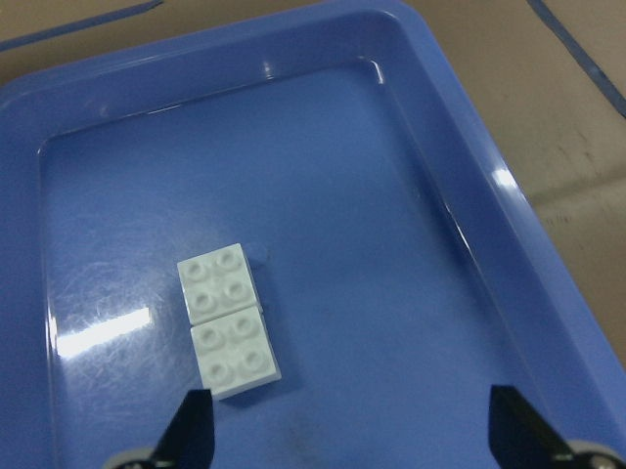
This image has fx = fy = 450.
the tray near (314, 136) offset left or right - 1.3 cm left
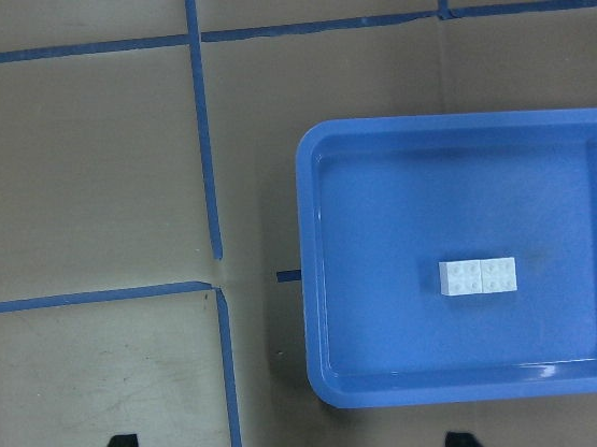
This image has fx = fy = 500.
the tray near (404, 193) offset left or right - 13.4 cm right
